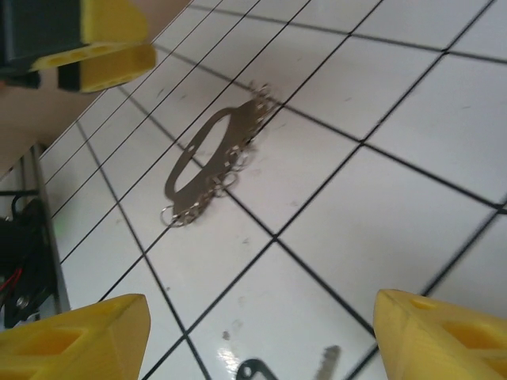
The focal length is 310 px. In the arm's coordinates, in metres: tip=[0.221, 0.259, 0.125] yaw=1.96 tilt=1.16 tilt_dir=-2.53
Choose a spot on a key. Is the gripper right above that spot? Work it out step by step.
Key: at (325, 364)
Going straight down, the gripper lands at: (354, 361)
Gap right in the picture ≈ -0.017 m
Gap up in the picture ≈ 0.000 m
Picture right, in the arm's axes = (cos(yaw), sin(yaw)) = (cos(1.96), sin(1.96)) = (-0.379, 0.925)
Picture up, in the arm's axes = (-sin(yaw), cos(yaw)) = (-0.925, -0.379)
Move = gap right × picture right + gap up × picture up = -0.017 × (-0.379, 0.925) + 0.000 × (-0.925, -0.379) = (0.006, -0.016) m
Goal = tip + move = (0.221, 0.259) + (0.006, -0.016) = (0.227, 0.243) m
Distance to move = √(0.006² + (-0.016)²) = 0.017 m
Lined up (within 0.02 m)? 0.017 < 0.02, so yes
